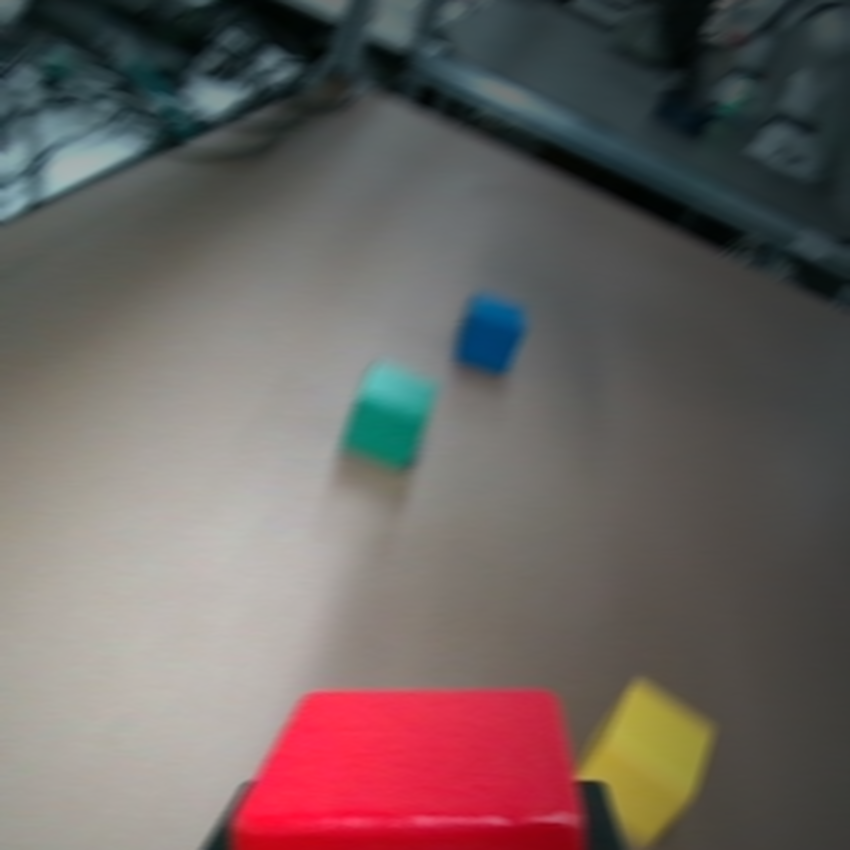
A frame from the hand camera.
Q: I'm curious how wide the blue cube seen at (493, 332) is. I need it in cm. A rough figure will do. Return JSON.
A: {"estimate_cm": 6}
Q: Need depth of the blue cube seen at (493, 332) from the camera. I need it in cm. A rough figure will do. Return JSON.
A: {"estimate_cm": 77}
